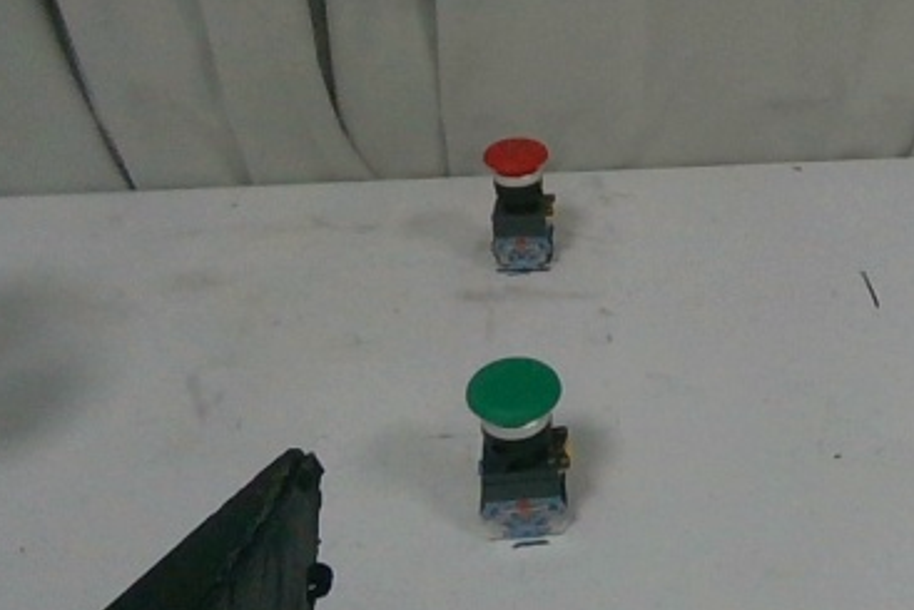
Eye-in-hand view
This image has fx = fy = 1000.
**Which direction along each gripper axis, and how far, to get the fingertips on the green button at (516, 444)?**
Left: 0.045m, down: 0.201m and forward: 0.222m.

